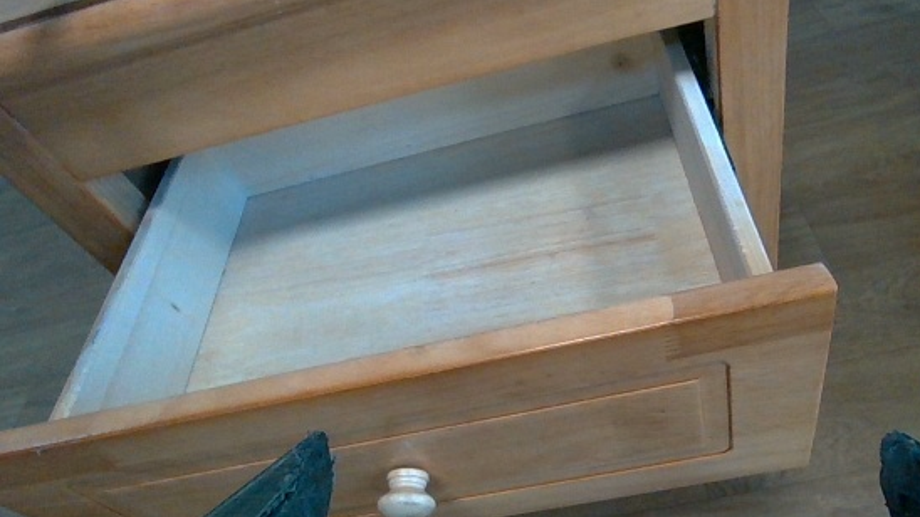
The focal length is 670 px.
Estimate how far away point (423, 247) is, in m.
0.441
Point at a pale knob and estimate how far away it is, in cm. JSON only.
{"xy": [407, 496], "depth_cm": 28.2}
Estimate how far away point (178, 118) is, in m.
0.365
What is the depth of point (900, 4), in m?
1.014
